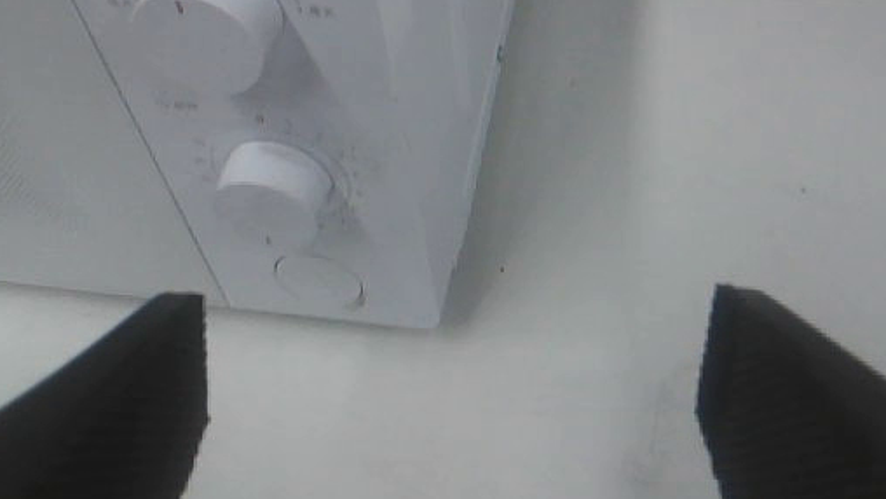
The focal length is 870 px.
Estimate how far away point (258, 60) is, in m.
0.249
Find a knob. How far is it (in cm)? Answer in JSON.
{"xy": [206, 20], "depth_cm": 23.8}
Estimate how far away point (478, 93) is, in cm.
42.0
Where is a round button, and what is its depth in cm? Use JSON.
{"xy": [320, 281], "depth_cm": 35.6}
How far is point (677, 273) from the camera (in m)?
0.393
